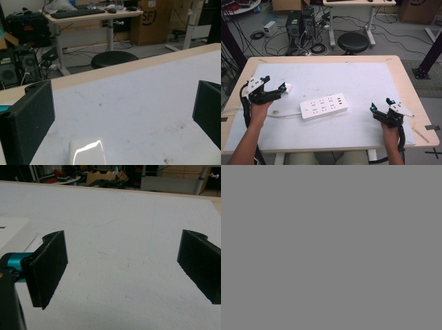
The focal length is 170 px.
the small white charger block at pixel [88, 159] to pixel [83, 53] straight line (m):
2.3
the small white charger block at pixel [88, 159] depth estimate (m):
0.2
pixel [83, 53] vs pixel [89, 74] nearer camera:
pixel [89, 74]
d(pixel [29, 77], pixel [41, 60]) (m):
0.6
